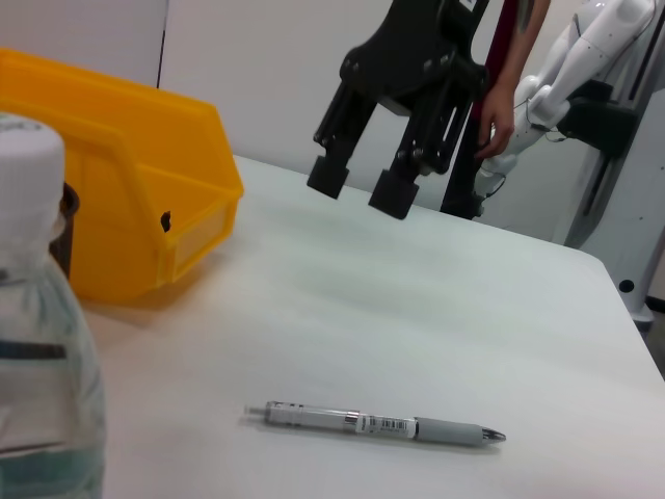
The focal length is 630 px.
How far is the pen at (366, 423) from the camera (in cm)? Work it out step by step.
Real size ~ 14.9 cm
Edge pixels: (245, 410), (505, 439)
Size in the image = sqrt((505 - 245)**2 + (439 - 410)**2) = 262 px
Depth = focal length * real size / size in the image = 630 * 14.9 / 262 = 35.8 cm
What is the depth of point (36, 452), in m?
0.138
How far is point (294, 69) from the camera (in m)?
0.793
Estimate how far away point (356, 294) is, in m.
0.515
